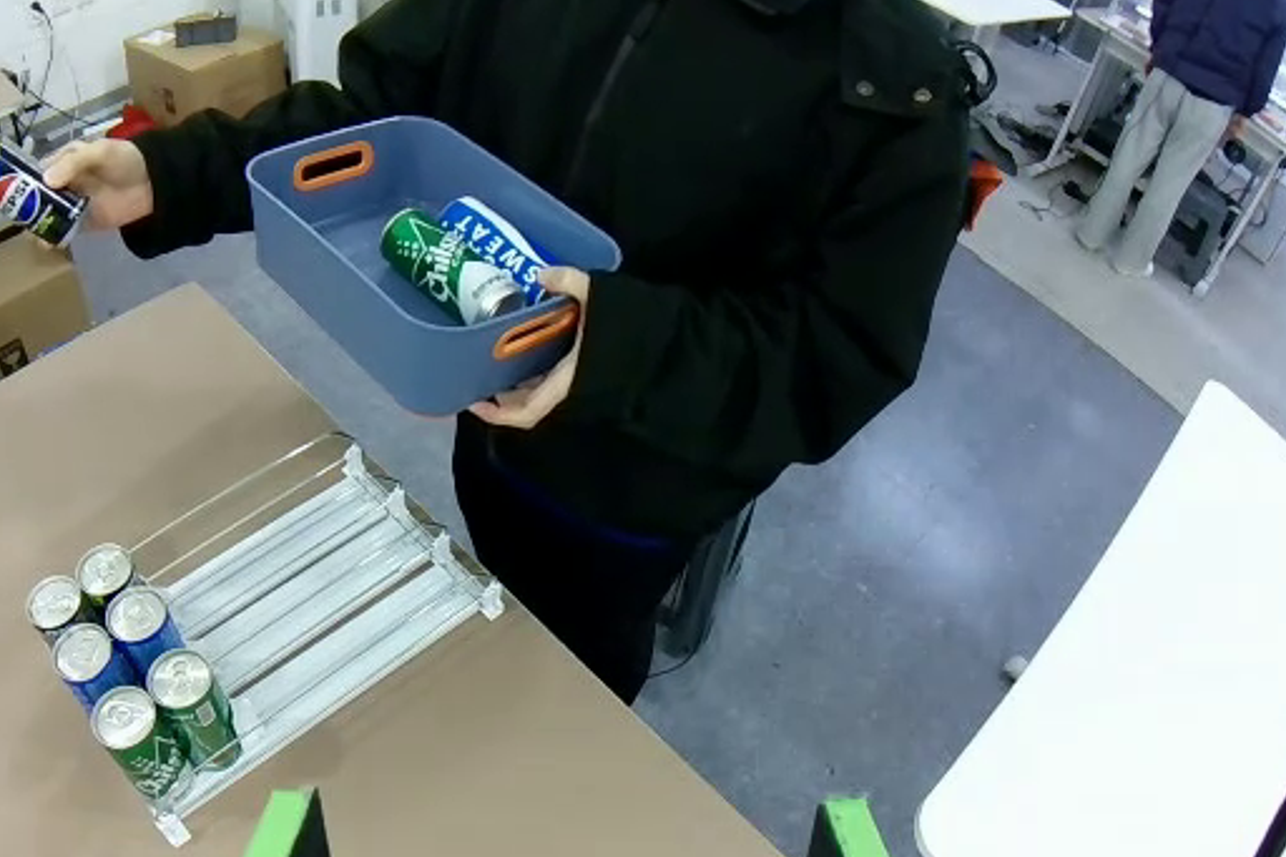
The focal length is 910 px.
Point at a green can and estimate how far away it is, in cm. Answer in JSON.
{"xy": [430, 252], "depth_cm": 67.9}
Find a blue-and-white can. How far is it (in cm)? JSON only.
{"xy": [496, 240], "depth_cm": 68.2}
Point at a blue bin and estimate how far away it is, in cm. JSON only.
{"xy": [330, 192], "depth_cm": 72.8}
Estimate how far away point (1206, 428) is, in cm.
108.6
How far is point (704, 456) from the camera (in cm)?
70.7
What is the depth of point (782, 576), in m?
2.027
